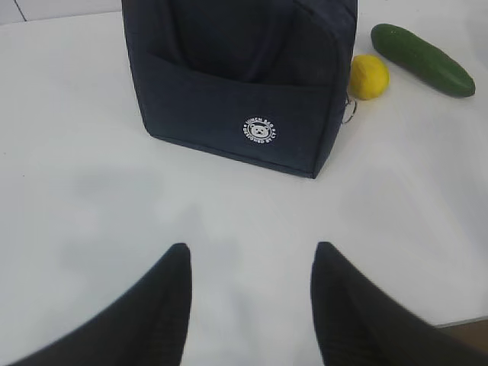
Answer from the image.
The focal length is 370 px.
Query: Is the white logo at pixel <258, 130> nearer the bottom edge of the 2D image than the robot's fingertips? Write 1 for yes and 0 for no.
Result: 0.
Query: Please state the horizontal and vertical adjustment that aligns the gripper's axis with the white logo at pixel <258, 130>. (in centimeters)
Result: To center the white logo at pixel <258, 130> on the tool axis, the gripper moves 1.1 cm to the right and 2.7 cm down.
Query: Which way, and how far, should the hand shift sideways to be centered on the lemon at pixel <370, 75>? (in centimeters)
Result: Roughly 15.7 cm to the right for the lemon at pixel <370, 75>.
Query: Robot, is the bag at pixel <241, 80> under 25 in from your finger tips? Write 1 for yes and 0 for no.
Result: 1
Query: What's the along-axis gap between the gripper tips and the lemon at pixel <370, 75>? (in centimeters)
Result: Looks like 39.4 cm.
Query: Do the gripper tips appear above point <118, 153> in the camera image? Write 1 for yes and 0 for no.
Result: 0.
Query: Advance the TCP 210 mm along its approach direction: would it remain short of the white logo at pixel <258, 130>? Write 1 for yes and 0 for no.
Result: 1
